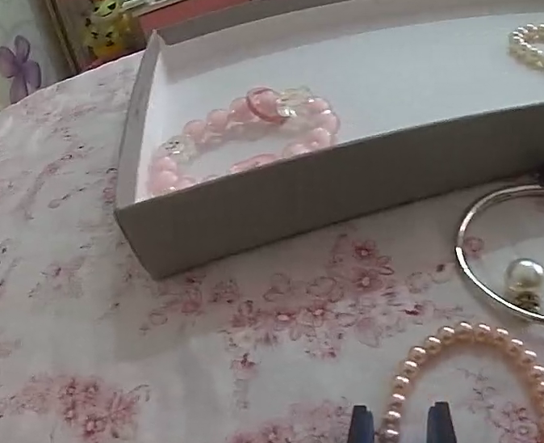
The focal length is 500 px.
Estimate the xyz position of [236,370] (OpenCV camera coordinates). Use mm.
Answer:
(-12, 44, 146)

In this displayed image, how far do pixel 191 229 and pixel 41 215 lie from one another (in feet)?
0.405

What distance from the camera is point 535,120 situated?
0.160 meters

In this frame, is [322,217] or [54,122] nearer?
[322,217]

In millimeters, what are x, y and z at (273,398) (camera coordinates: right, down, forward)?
(-1, 50, 136)

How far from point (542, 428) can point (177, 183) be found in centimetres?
16.8

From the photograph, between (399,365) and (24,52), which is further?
(24,52)

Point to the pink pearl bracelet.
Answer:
(475, 420)

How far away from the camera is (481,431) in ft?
0.366

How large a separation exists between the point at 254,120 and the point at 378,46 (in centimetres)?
11.0

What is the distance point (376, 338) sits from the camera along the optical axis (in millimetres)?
142

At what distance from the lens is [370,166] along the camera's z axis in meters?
0.165

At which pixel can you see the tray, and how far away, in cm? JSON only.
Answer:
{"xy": [443, 162], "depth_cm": 16.8}

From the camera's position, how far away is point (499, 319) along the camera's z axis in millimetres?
135

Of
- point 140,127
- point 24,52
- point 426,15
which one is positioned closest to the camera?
point 140,127

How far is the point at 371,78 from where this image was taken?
26.3cm

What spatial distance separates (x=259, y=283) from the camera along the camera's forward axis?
0.560 feet

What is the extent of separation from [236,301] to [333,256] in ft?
0.122

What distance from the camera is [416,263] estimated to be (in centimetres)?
16.0
